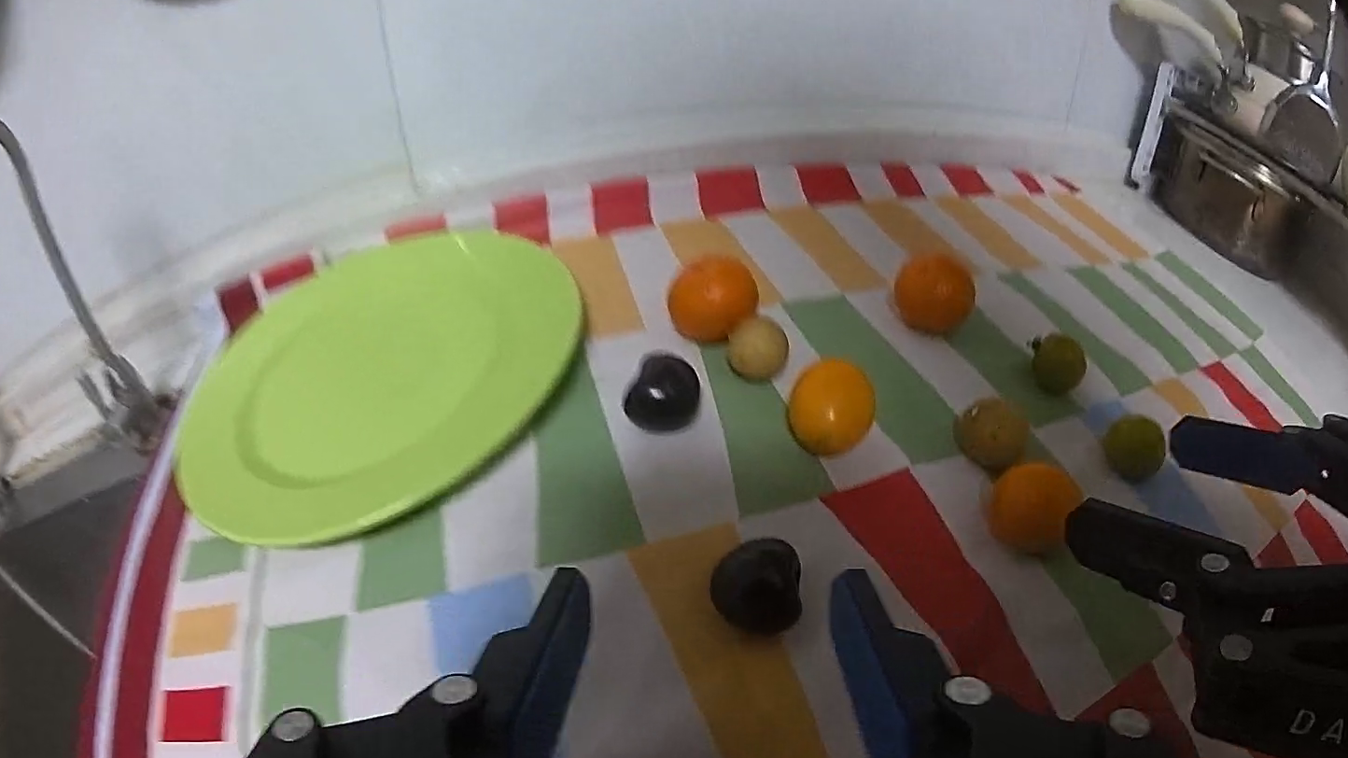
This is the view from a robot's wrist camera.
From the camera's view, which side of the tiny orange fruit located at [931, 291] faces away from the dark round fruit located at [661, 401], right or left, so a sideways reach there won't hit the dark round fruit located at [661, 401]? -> right
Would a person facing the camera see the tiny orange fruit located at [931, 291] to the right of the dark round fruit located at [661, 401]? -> no
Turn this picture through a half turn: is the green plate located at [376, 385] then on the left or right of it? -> right
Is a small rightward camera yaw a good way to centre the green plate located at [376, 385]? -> no
